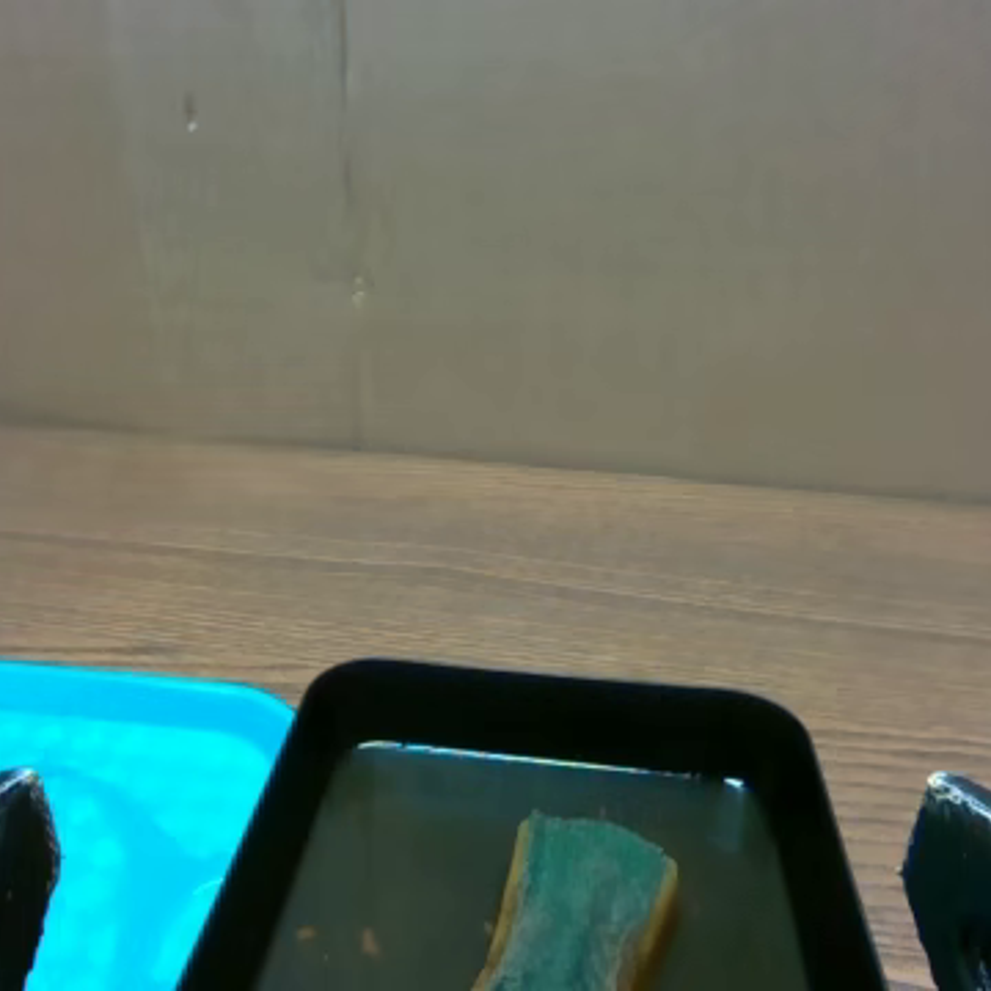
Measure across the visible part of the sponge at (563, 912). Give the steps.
Physical span ~ 4.6 cm
Edges: (505, 896), (661, 940)
Span in pixels = sqrt((661 - 505)**2 + (940 - 896)**2) = 162 px
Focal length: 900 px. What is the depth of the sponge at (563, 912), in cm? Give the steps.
Depth = focal length * physical span / span in pixels = 900 * 4.6 / 162 = 25.6 cm
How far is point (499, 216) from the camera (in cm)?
57.3
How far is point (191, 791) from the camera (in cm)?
34.5
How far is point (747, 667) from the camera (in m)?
0.432
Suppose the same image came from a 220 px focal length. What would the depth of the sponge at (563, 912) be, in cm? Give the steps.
Depth = focal length * physical span / span in pixels = 220 * 4.6 / 162 = 6.2 cm
